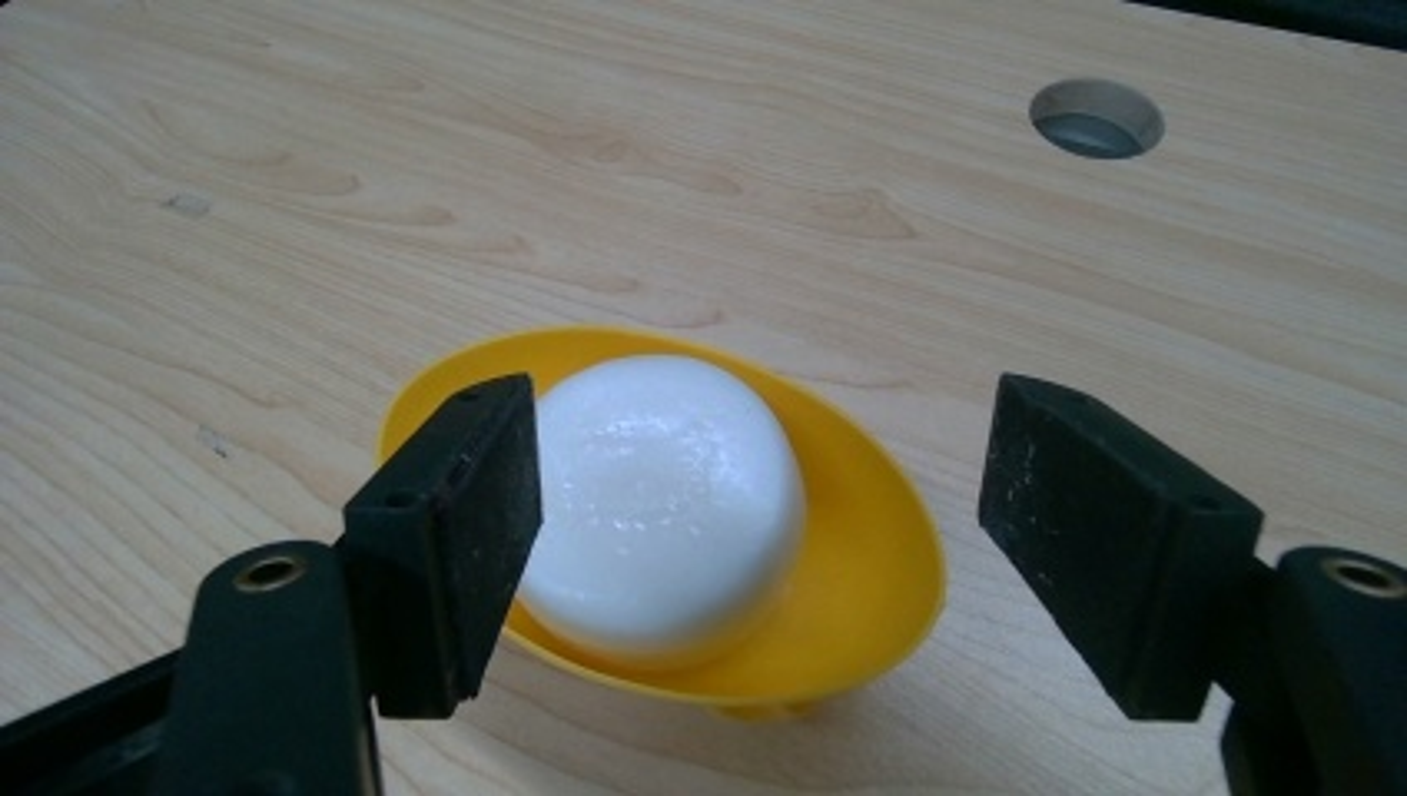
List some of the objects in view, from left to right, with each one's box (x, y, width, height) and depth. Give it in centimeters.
1. yellow oval dish: [378, 328, 568, 388]; 15.2 cm
2. white round soap: [518, 355, 285, 312]; 14.4 cm

